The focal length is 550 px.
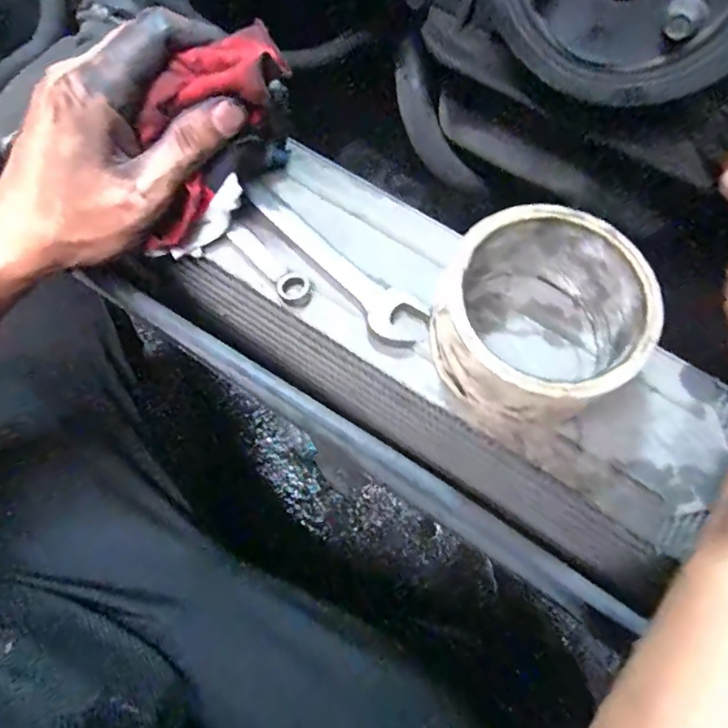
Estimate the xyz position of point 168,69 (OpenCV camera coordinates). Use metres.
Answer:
(-0.090, -0.136, 0.253)

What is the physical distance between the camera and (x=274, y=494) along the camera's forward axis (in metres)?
0.762

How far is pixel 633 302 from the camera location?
0.241 m

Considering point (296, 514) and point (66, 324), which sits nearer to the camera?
point (66, 324)

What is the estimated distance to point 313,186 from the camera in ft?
1.022

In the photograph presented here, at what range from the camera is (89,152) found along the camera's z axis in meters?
0.250

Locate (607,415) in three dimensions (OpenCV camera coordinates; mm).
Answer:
(117, 25, 263)

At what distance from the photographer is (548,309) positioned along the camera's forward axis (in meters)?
0.287

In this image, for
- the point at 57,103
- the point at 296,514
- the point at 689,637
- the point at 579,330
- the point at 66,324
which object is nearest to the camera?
the point at 689,637

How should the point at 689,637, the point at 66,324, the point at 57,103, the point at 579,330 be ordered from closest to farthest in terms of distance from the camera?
the point at 689,637 < the point at 57,103 < the point at 579,330 < the point at 66,324

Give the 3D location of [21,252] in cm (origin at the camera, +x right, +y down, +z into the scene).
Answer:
(-16.7, -5.4, 26.8)

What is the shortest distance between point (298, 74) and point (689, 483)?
44.7 cm

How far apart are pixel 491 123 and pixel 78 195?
309 mm

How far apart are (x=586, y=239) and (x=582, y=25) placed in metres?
0.136

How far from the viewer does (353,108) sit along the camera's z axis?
517 mm

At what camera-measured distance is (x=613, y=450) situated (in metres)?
0.258

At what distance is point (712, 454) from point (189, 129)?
291mm

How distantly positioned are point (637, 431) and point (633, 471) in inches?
0.80

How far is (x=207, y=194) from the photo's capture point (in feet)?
0.926

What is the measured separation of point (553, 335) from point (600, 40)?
6.53 inches

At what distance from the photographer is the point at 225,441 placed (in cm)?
77.5

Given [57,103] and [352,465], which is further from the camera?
[352,465]

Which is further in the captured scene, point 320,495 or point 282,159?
point 320,495
